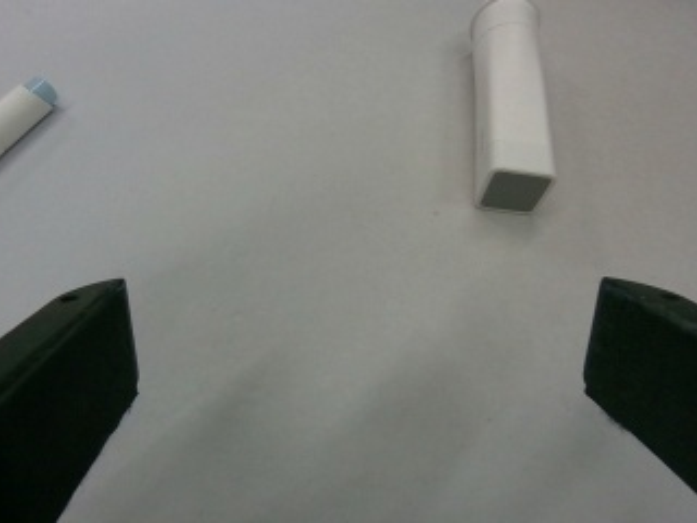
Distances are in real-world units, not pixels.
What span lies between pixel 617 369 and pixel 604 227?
8.6 cm

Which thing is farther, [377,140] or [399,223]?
[377,140]

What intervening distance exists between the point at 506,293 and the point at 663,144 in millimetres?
97

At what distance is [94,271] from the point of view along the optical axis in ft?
0.451

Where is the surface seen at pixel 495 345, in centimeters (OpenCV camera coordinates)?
(4.1, 2.3, 13.4)

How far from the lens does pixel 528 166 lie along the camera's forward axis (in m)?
0.143

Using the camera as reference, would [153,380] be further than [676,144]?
No

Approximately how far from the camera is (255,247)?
0.146 metres

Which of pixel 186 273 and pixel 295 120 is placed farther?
pixel 295 120

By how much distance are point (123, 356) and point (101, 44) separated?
173 mm

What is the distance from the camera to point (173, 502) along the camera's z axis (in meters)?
0.106

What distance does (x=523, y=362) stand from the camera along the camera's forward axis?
5.17 inches

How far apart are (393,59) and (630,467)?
167 mm

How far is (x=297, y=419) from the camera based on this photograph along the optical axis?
4.67 inches

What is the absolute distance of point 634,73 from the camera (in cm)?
20.6

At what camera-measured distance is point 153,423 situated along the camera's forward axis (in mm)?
115

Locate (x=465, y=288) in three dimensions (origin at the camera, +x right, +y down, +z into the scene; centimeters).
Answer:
(3.4, 0.8, 14.3)

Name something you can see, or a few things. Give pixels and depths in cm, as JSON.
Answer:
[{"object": "tube", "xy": [512, 112], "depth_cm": 15.6}]
